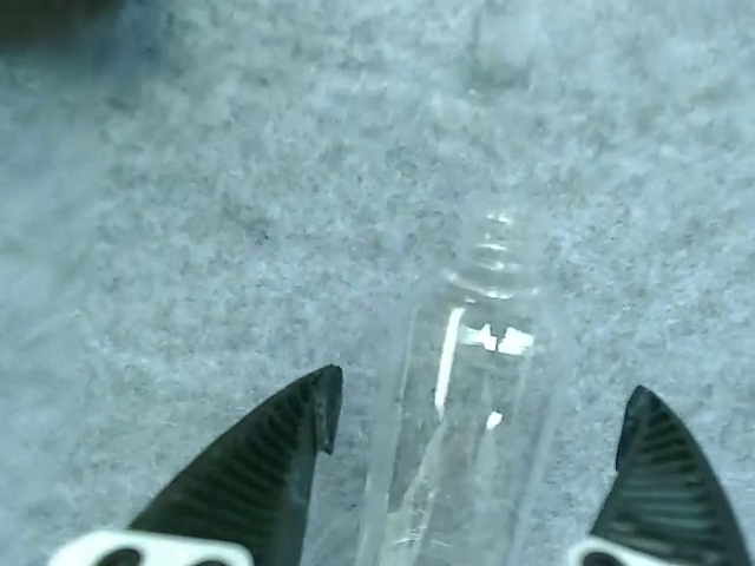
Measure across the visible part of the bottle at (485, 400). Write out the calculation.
Real size ≈ 5.1 cm
Opposite edges: (387, 375), (559, 419)
Size in pixels = sqrt((559 - 387)^2 + (419 - 375)^2) = 178 px
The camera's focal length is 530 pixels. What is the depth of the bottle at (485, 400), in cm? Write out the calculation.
Distance from the camera = focal length * real size / size in pixels = 530 * 5.1 / 178 = 15.2 cm
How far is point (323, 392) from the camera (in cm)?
11.4
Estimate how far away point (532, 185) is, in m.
0.129
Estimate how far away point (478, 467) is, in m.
0.155
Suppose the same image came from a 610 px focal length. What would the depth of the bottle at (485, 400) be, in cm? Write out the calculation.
Distance from the camera = focal length * real size / size in pixels = 610 * 5.1 / 178 = 17.5 cm
